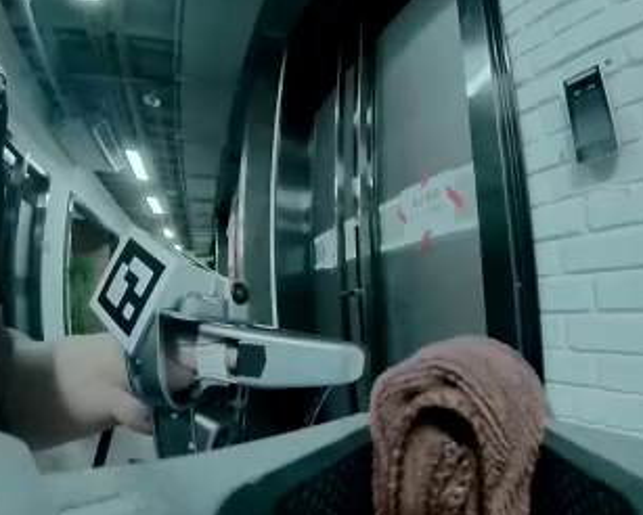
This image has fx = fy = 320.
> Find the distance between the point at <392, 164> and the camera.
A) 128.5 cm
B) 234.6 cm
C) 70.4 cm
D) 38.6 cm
A) 128.5 cm
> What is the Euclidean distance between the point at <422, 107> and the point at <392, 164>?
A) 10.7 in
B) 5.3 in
A) 10.7 in
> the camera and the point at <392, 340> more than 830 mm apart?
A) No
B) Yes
B) Yes
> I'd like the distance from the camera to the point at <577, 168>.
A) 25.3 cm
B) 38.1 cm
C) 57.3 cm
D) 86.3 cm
B) 38.1 cm
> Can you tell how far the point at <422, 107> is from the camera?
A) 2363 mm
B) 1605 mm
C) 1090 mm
C) 1090 mm
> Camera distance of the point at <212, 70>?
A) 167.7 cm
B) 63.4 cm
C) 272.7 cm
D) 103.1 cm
C) 272.7 cm
